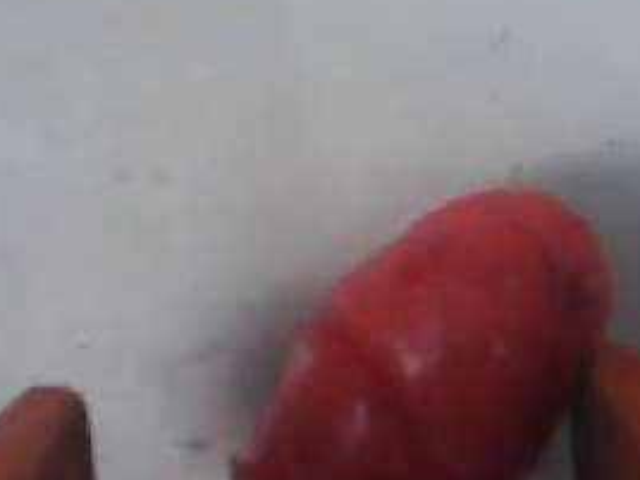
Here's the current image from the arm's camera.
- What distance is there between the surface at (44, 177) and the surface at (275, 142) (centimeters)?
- About 2.8 centimeters.
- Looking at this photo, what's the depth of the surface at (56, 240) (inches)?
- Approximately 5.6 inches.
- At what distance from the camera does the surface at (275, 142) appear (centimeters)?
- 13.6 centimeters or so.
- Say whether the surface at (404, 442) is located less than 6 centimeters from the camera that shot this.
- no
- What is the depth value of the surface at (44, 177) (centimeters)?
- 14.0 centimeters or so.
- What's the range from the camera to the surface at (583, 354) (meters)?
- Roughly 0.118 meters from the viewpoint.
